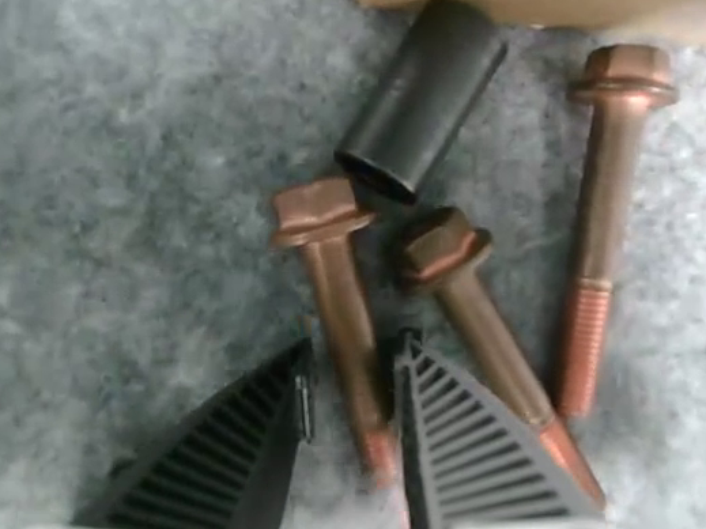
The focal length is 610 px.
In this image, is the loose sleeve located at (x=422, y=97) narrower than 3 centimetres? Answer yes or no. yes
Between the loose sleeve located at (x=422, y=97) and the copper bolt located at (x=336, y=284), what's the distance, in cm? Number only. 3.6
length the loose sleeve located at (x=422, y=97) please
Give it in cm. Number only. 3.6
